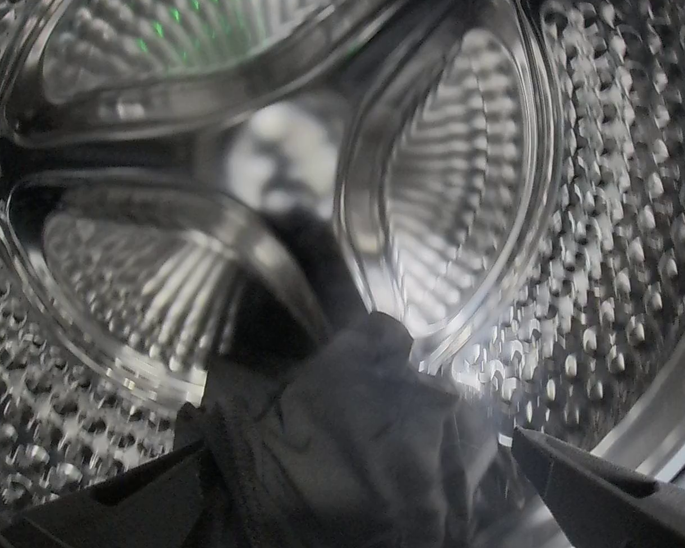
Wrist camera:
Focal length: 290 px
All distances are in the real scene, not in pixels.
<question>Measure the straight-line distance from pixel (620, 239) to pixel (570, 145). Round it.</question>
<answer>9 centimetres.</answer>
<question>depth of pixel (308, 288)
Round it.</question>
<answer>22 centimetres.</answer>
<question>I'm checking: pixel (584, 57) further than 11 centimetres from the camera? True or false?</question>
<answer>True.</answer>
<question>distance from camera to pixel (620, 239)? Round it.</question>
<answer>16 centimetres.</answer>
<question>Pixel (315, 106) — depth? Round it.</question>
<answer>18 centimetres.</answer>
